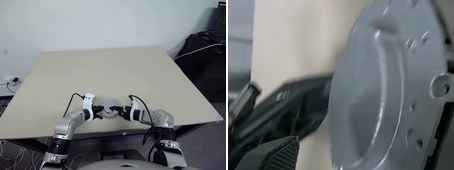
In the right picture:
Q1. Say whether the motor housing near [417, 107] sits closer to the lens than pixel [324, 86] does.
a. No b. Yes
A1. b. Yes

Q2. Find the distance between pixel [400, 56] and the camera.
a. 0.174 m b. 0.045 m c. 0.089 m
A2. c. 0.089 m

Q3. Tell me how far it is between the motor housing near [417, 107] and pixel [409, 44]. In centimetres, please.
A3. 2.0 cm

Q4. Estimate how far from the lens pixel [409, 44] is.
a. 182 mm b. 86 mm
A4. b. 86 mm

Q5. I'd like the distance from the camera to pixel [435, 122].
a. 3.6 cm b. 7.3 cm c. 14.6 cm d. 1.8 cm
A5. b. 7.3 cm

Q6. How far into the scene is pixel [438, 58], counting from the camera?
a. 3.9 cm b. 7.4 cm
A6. b. 7.4 cm

